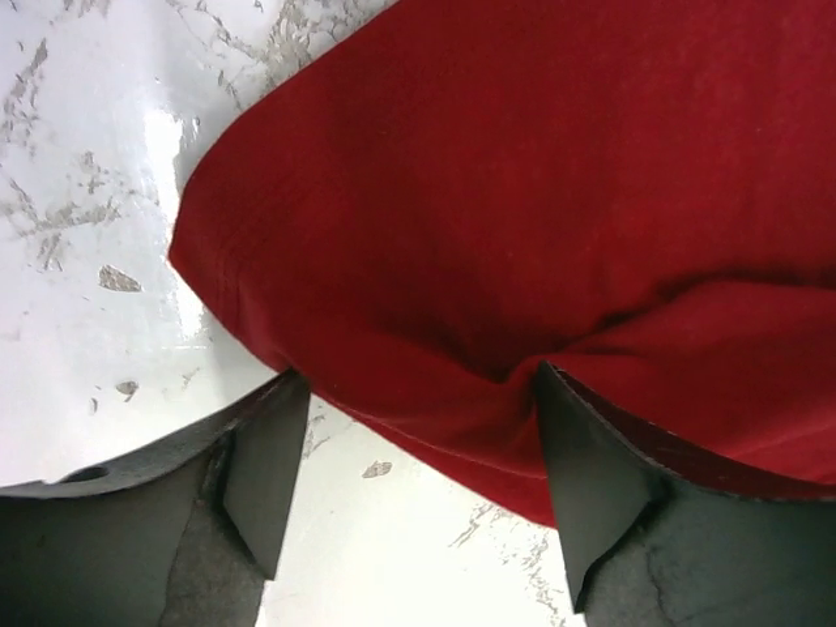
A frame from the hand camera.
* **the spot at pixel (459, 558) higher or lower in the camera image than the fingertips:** Lower.
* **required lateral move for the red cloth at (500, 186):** Right.
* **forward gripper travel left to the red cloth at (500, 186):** 1.8 in.
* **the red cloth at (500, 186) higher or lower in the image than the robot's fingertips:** Higher.
